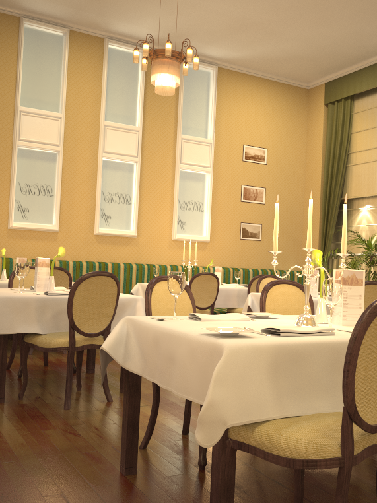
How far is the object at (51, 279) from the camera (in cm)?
480.4
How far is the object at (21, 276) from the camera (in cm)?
446.6
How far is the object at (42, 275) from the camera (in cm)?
481.8
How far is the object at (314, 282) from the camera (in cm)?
605.2
